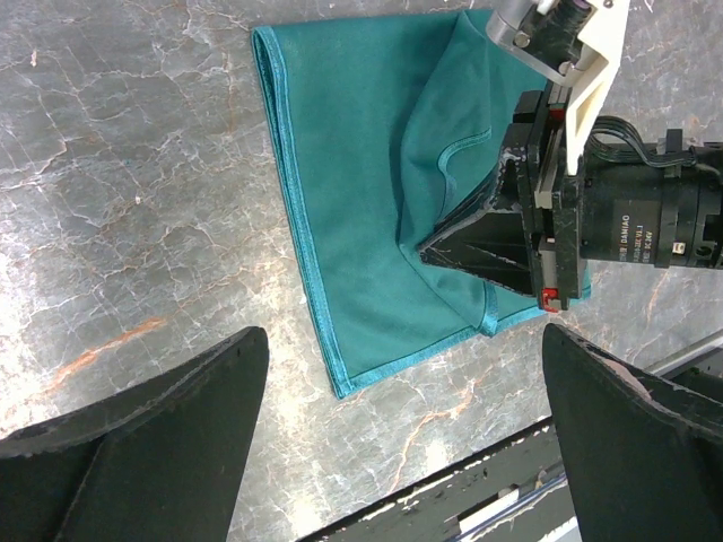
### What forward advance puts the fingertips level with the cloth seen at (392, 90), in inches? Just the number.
8.4

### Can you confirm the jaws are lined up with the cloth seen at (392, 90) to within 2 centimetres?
No.

